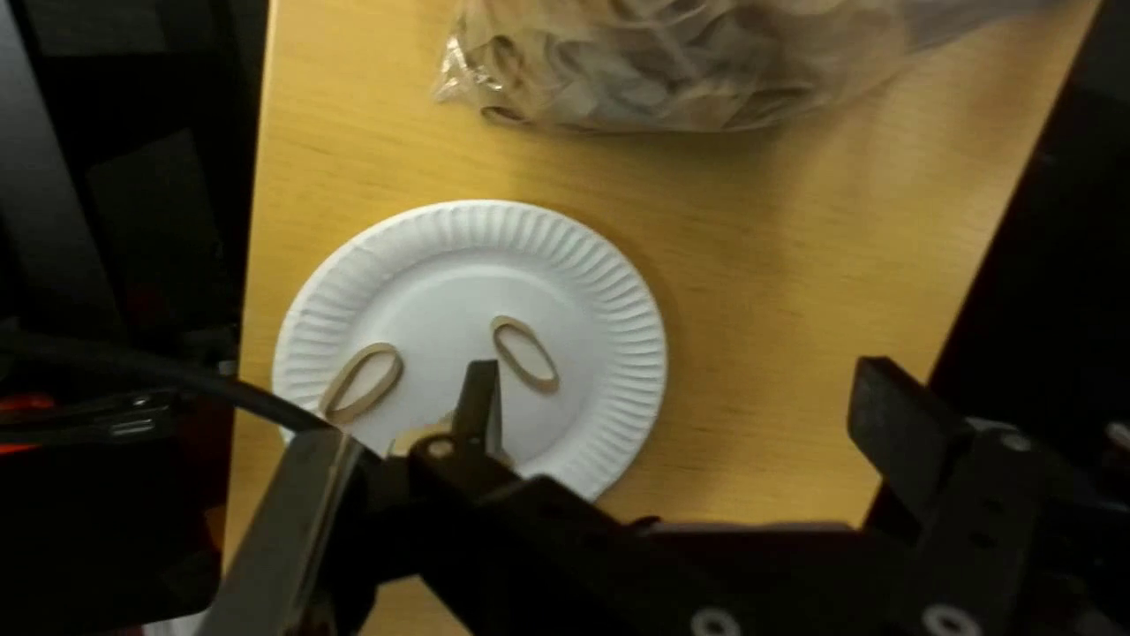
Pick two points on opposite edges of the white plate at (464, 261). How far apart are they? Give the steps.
Actual span ≈ 21.8 cm
Edges: (298, 294), (666, 375)
Apparent span = sqrt((666 - 298)^2 + (375 - 294)^2) = 377 px
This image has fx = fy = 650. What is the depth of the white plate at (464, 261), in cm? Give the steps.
Depth = focal length * actual span / apparent span = 650 * 21.8 / 377 = 37.6 cm
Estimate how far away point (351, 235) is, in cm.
34.0
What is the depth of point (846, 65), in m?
0.21
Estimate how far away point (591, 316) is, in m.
0.39
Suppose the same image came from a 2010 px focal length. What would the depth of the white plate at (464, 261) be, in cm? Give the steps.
Depth = focal length * actual span / apparent span = 2010 * 21.8 / 377 = 116.2 cm
